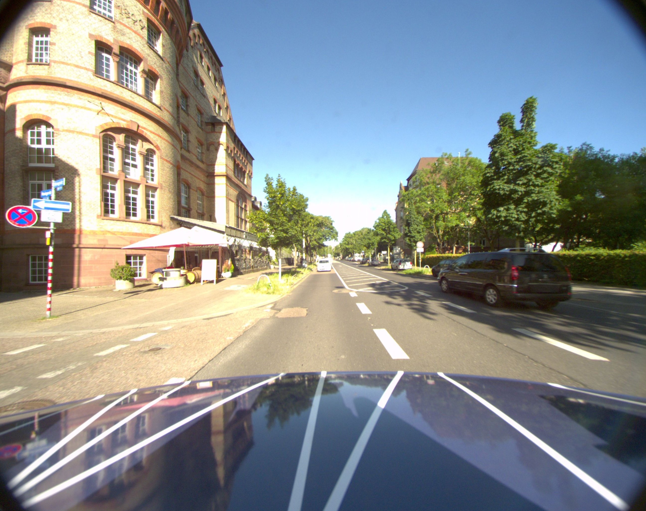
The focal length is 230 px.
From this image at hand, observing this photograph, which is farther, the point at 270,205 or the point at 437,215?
the point at 437,215

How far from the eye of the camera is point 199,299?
9379 millimetres

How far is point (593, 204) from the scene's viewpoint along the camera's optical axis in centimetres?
2309

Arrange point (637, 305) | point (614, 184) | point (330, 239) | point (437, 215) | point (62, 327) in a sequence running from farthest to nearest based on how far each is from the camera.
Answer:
1. point (330, 239)
2. point (437, 215)
3. point (614, 184)
4. point (637, 305)
5. point (62, 327)

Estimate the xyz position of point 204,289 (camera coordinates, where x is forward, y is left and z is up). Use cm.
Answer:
(1163, 612, -161)

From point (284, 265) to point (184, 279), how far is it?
25073mm

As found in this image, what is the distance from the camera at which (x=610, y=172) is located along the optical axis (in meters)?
22.3

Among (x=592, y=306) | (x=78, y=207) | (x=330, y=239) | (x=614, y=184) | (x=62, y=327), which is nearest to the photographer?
(x=592, y=306)

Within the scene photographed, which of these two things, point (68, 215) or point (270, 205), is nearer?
point (68, 215)

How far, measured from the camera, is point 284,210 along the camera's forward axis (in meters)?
13.3

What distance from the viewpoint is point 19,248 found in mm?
11501

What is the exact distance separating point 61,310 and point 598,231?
4880 centimetres

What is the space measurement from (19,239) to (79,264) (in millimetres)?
2953

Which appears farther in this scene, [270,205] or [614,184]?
[614,184]

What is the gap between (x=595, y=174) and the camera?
26009 millimetres

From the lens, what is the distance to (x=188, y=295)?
402 inches

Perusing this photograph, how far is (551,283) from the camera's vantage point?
5469 mm

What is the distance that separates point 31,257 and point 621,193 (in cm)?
4595

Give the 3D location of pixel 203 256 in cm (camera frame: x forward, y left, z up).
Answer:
(2420, 1285, 18)

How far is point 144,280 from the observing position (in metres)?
14.0

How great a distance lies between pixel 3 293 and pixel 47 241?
12.5 ft

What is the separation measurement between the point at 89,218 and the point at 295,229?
36.4ft

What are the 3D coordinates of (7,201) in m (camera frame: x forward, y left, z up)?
(11.94, 16.66, 2.99)
